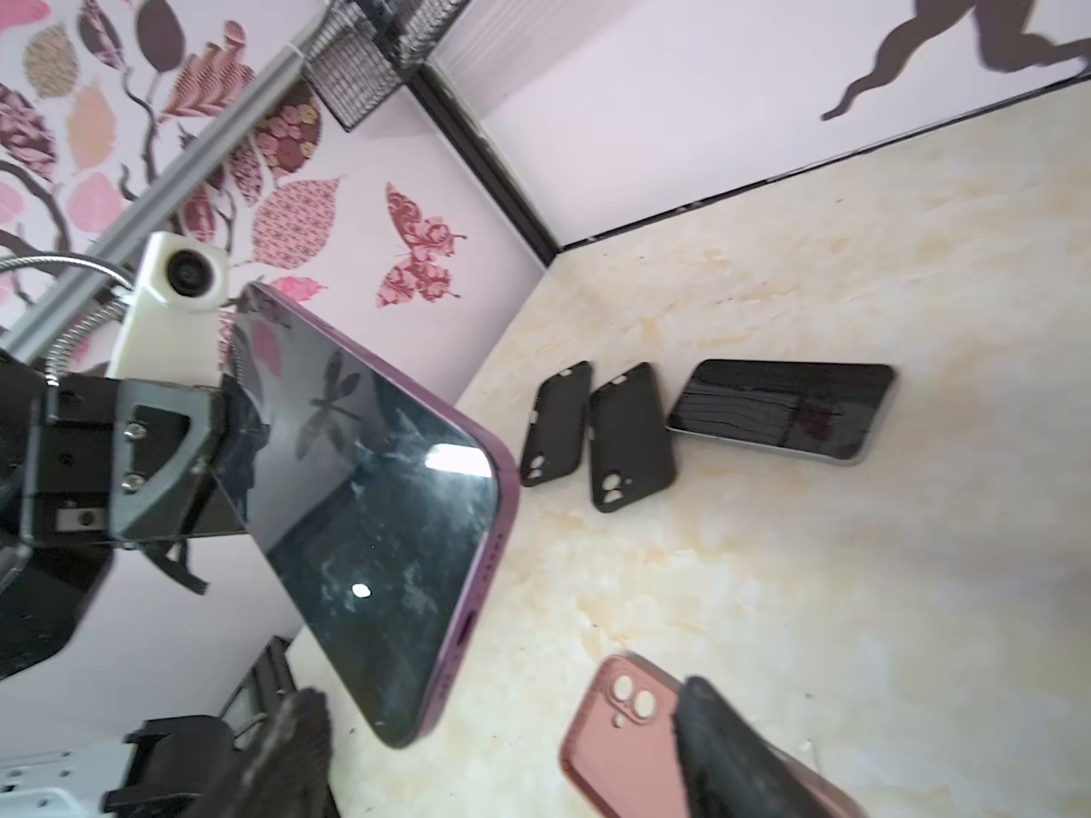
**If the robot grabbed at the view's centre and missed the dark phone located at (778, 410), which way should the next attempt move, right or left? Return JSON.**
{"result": "right"}

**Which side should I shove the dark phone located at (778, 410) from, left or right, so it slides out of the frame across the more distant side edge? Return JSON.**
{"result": "right"}

